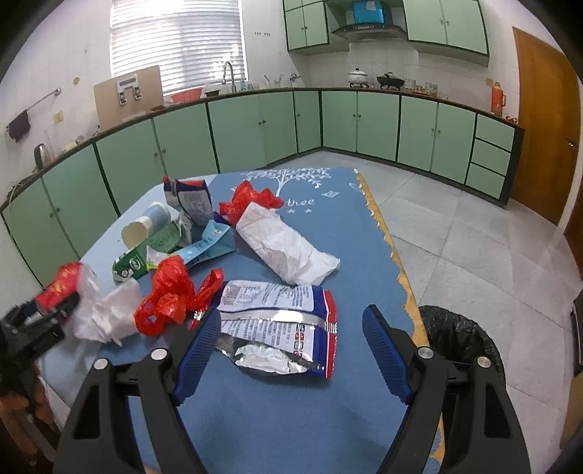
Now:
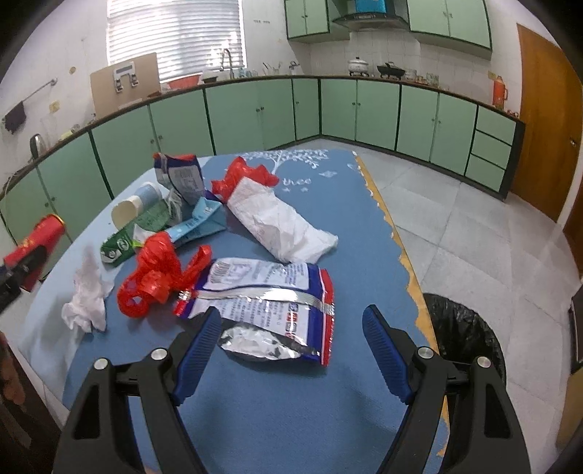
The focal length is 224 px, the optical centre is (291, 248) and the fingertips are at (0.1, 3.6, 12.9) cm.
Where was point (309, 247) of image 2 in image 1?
[314, 269]
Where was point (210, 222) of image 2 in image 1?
[220, 245]
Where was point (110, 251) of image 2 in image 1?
[123, 271]
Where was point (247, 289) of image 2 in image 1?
[258, 311]
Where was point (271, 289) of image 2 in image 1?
[280, 311]
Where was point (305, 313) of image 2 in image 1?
[311, 332]
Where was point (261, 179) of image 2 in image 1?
[266, 202]
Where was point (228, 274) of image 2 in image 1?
[239, 296]
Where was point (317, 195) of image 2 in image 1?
[320, 216]
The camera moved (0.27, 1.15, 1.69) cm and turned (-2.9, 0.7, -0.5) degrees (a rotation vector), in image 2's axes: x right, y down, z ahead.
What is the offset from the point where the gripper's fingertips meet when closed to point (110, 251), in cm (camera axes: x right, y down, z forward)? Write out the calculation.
In image 1: (123, 271)
Lens distortion: too large to triangulate
Estimated depth ~ 21.1 cm
Right of the camera ~ -22.6 cm
Down from the camera ~ 0.4 cm
From the fingertips = (right, down, depth) - fingertips = (-22.6, 0.4, 21.1) - (0.1, 3.6, 12.9) = (-22.7, -3.2, 8.2) cm
If I closed now, would that point be between the fingertips? no
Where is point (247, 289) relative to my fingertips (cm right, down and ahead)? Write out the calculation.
In image 1: (258, 311)
Lens distortion: too large to triangulate
Estimated depth ~ 15.5 cm
Right of the camera = (x - centre x) * depth / focal length = (247 - 291) * 15.5 / 224 = -3.0 cm
Down from the camera = (y - centre y) * depth / focal length = (289 - 248) * 15.5 / 224 = 2.8 cm
From the fingertips = (right, down, depth) - fingertips = (-3.0, 2.8, 15.5) - (0.1, 3.6, 12.9) = (-3.1, -0.8, 2.6) cm
If I closed now, would that point be between the fingertips? no
